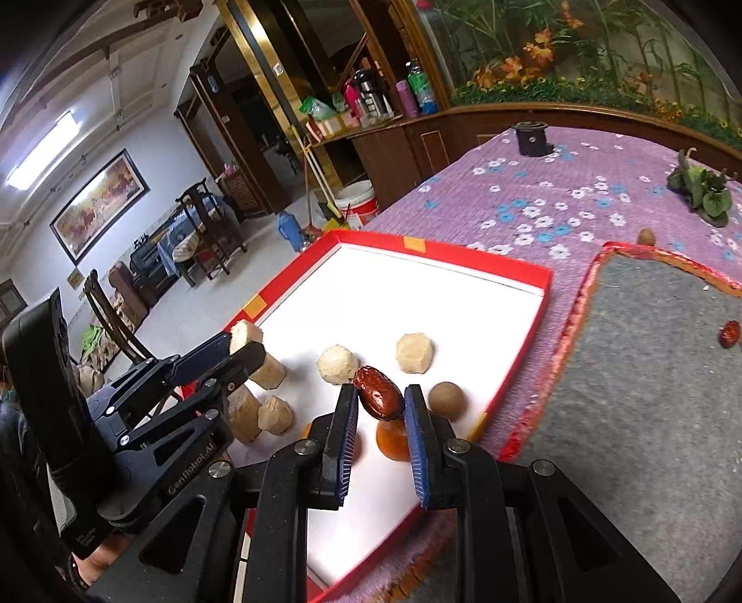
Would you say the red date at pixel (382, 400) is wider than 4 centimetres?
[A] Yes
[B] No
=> B
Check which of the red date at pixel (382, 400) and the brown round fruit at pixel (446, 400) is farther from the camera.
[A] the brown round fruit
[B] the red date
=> A
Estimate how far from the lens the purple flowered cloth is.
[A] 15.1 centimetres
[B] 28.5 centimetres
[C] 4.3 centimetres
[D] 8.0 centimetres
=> B
